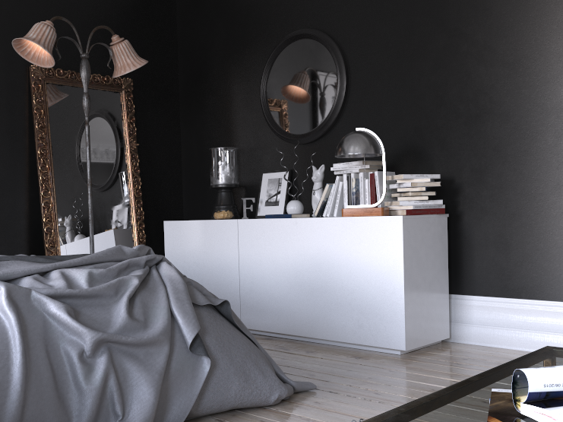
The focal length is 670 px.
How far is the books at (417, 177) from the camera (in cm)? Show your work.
Edges: (388, 177), (440, 177)
Physical size ≈ 35.2 cm
Size in the image = 440 - 388 = 52 px
Depth = focal length × physical size / size in the image = 670 × 35.2 / 52 = 453.5 cm
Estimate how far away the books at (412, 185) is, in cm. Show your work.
Edges: (389, 185), (440, 184)
Physical size ≈ 34.6 cm
Size in the image = √((440 - 389)² + (185 - 184)²) = 51 px
Depth = focal length × physical size / size in the image = 670 × 34.6 / 51 = 454.5 cm
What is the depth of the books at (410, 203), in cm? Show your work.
Edges: (385, 204), (443, 203)
Physical size ≈ 39.3 cm
Size in the image = √((443 - 385)² + (204 - 203)²) = 58 px
Depth = focal length × physical size / size in the image = 670 × 39.3 / 58 = 454.0 cm
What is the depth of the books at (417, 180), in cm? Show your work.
Edges: (396, 181), (434, 179)
Physical size ≈ 25.8 cm
Size in the image = √((434 - 396)² + (181 - 179)²) = 38 px
Depth = focal length × physical size / size in the image = 670 × 25.8 / 38 = 454.9 cm
